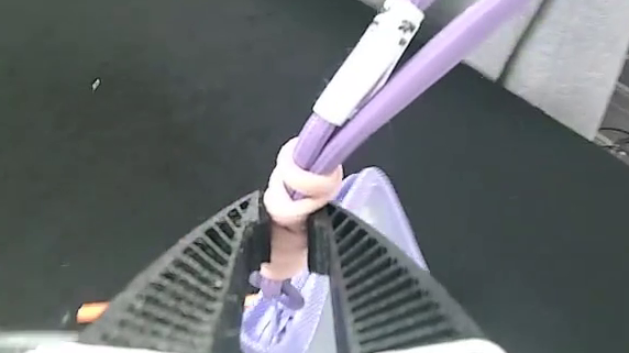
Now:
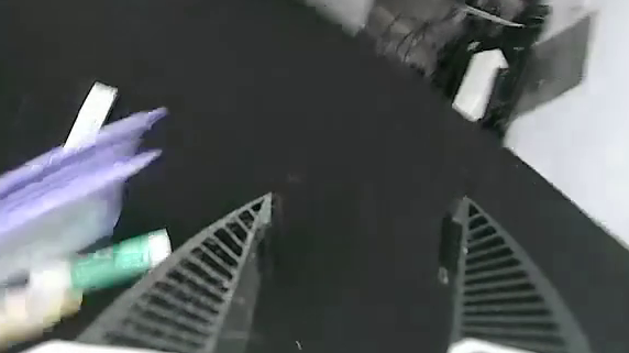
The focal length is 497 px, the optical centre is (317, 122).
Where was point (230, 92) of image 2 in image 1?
[468, 192]
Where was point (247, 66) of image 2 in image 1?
[485, 167]
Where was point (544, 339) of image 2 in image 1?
on the gripper
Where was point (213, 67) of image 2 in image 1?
[451, 166]
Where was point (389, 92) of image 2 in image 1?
out of view
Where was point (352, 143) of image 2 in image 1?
[605, 257]
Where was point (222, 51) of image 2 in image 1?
[459, 151]
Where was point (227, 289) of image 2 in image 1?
on the gripper
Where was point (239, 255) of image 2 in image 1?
on the gripper
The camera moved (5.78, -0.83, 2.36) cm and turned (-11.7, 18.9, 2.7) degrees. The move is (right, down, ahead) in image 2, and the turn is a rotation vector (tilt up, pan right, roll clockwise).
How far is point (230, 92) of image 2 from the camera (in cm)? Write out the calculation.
Match in image 1: (468, 192)
Lens distortion: small
Without the rotation = (468, 192) rotated by (11.7, -18.9, -2.7) degrees = (299, 85)
Shift in x = 299 − 230 = 69 px
Pixels from centre = 299 − 317 = -18 px
Depth = (focal length × move right − pixels from centre × move ahead) ÷ shift = (497 × 5.78 − (-18) × 2.36) ÷ 69 = (2872.66 − (-42.48)) ÷ 69 = 2915.14 ÷ 69 = 42.2 cm
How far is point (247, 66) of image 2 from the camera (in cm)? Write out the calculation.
Match in image 1: (485, 167)
Lens distortion: small
Without the rotation = (485, 167) rotated by (11.7, -18.9, -2.7) degrees = (314, 61)
Shift in x = 314 − 247 = 67 px
Pixels from centre = 314 − 317 = -3 px
Depth = (focal length × move right − pixels from centre × move ahead) ÷ shift = (497 × 5.78 − (-3) × 2.36) ÷ 67 = (2872.66 − (-7.08)) ÷ 67 = 2879.74 ÷ 67 = 43.0 cm
